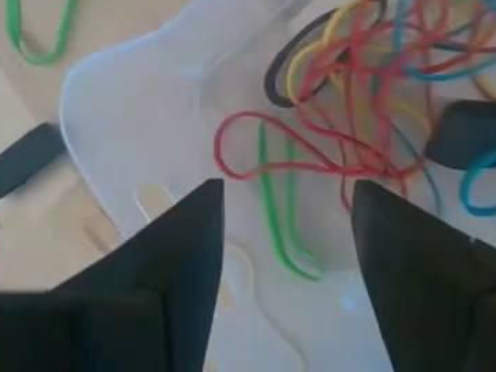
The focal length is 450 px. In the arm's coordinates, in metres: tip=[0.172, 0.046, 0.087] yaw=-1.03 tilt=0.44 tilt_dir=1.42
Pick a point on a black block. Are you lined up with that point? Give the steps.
Black block: at (495, 138)
Spot straight below the gripper: (343, 149)
Offset right in the image ≈ 0.055 m
Offset up in the image ≈ 0.009 m
Image right, in the arm's axes = (cos(yaw), sin(yaw)) = (cos(-1.03), sin(-1.03)) = (0.515, -0.857)
Image up, in the arm's axes = (-sin(yaw), cos(yaw)) = (0.857, 0.515)
Move = offset right * image right + offset up * image up = 0.055 * (0.515, -0.857) + 0.009 * (0.857, 0.515) = (0.036, -0.042) m
Target = tip + move = (0.172, 0.046) + (0.036, -0.042) = (0.208, 0.004) m
Length of the move = sqrt(0.036^2 + (-0.042)^2) = 0.055 m
Lined up (within 0.02 m)? 0.055 >= 0.02, so no
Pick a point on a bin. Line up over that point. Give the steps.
Bin: at (138, 98)
Spot straight below the gripper: (343, 149)
Offset right in the image ≈ -0.106 m
Offset up in the image ≈ 0.021 m
Image right, in the arm's axes = (cos(yaw), sin(yaw)) = (cos(-1.03), sin(-1.03)) = (0.515, -0.857)
Image up, in the arm's axes = (-sin(yaw), cos(yaw)) = (0.857, 0.515)
Move = offset right * image right + offset up * image up = -0.106 * (0.515, -0.857) + 0.021 * (0.857, 0.515) = (-0.037, 0.102) m
Target = tip + move = (0.172, 0.046) + (-0.037, 0.102) = (0.135, 0.148) m
Length of the move = sqrt((-0.037)^2 + 0.102^2) = 0.109 m
Lined up before moving (within 0.02 m)? 0.109 >= 0.02, so no
